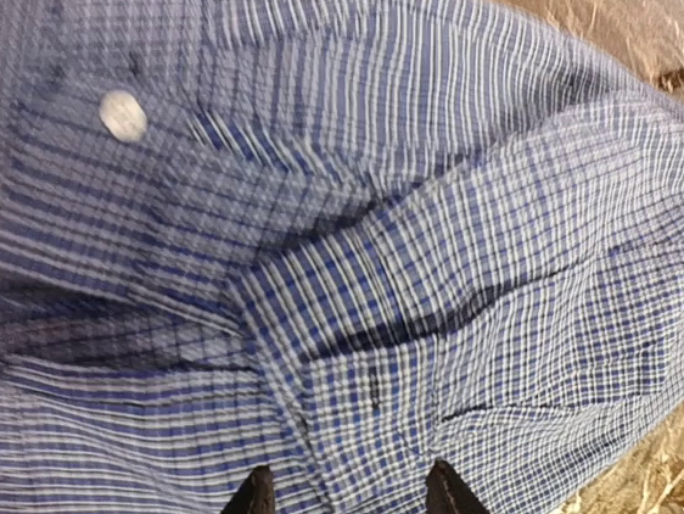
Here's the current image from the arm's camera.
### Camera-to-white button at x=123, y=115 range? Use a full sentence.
The camera is separated from the white button at x=123, y=115 by 12.5 centimetres.

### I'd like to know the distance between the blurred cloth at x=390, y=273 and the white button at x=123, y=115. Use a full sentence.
A string stretched from the blurred cloth at x=390, y=273 to the white button at x=123, y=115 would measure 11.0 centimetres.

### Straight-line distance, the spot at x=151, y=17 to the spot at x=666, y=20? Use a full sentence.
The real-world distance between the spot at x=151, y=17 and the spot at x=666, y=20 is approximately 48.0 centimetres.

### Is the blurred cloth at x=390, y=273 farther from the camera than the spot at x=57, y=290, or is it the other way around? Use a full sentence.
Of the blurred cloth at x=390, y=273 and the spot at x=57, y=290, the more distant from the viewpoint is the blurred cloth at x=390, y=273.

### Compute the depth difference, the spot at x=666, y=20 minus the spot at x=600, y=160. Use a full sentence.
The additional distance from the camera to the spot at x=666, y=20, beyond the spot at x=600, y=160, is 12.3 centimetres.

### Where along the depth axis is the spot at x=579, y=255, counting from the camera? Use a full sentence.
The spot at x=579, y=255 is at a depth of 18.1 centimetres.

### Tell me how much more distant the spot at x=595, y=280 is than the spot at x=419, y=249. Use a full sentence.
The difference in camera distance, the spot at x=595, y=280 minus the spot at x=419, y=249, is 3.7 centimetres.

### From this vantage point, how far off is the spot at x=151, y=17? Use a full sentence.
From the viewpoint of this photo, the spot at x=151, y=17 is 12.9 centimetres away.

